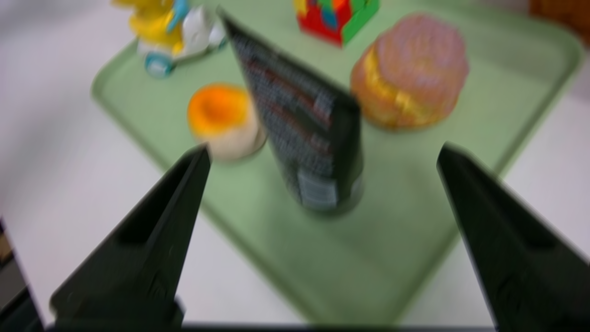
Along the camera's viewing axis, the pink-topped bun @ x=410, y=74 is 18.1 centimetres out.
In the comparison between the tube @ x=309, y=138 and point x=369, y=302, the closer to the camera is the tube @ x=309, y=138.
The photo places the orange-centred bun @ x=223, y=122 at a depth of 22.3 centimetres.
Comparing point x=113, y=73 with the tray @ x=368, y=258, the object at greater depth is point x=113, y=73.
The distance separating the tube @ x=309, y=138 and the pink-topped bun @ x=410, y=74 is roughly 9.6 centimetres.
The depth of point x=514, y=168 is 19.0 centimetres.
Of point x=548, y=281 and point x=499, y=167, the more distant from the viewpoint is point x=499, y=167.
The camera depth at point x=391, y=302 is 17.3 centimetres.
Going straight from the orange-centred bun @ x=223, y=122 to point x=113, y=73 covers 20.8 centimetres.
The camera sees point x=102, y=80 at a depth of 33.4 centimetres.
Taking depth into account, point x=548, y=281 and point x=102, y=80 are 40.4 centimetres apart.
